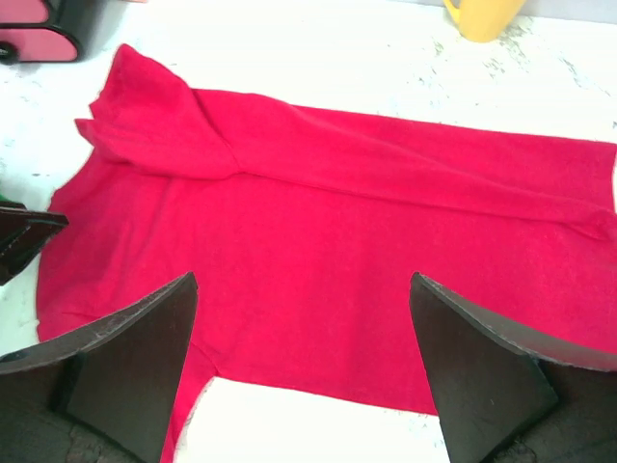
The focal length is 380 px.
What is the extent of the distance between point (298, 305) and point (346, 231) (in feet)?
0.326

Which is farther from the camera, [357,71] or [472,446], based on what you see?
[357,71]

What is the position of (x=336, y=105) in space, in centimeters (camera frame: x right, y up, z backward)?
(4.0, 16.6, -49.3)

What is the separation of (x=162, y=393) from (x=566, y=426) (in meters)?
0.104

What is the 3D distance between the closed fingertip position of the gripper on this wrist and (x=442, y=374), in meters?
0.060

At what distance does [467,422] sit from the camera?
9.8cm

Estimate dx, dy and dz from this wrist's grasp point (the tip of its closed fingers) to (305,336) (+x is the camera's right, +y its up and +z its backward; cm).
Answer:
(0.0, -8.6, -23.8)

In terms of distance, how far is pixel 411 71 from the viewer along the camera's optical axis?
0.509 meters

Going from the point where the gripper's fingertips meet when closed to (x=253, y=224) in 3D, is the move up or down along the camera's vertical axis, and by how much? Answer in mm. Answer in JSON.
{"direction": "up", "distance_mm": 30}

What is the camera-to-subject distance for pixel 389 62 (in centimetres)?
51.7

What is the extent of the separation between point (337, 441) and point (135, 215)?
33.0cm

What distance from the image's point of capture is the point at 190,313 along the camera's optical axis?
141 mm

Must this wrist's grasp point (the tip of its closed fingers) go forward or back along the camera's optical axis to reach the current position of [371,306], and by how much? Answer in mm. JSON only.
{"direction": "forward", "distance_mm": 246}

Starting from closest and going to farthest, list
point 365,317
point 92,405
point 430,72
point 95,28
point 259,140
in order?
point 92,405
point 365,317
point 259,140
point 430,72
point 95,28

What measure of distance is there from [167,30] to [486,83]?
46.3cm

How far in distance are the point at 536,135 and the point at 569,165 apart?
0.168ft

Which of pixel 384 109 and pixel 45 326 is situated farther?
pixel 384 109

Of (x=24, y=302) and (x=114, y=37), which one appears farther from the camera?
(x=114, y=37)

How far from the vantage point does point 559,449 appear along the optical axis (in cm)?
6.6

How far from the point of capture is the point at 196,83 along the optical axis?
1.697 feet

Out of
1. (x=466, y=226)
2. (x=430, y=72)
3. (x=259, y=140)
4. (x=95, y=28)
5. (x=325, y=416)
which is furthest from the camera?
(x=95, y=28)

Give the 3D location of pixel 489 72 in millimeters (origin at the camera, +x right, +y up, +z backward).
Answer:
(246, 215, -503)

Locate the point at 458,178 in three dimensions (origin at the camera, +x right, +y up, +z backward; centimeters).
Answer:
(17.3, 6.1, -42.9)

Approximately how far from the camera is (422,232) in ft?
1.386

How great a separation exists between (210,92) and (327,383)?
379 mm

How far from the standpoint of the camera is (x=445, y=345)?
0.112m

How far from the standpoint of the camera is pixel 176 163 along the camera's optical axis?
44.4 cm
